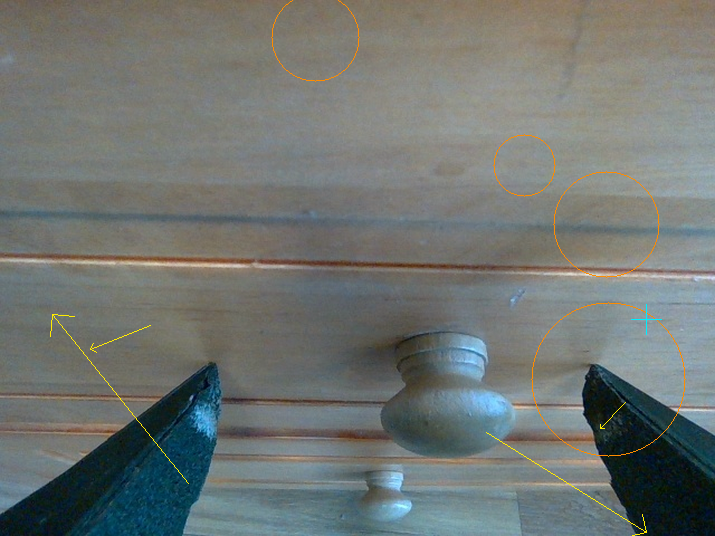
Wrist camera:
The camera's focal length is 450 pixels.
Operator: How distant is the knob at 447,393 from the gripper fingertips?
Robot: 25 millimetres
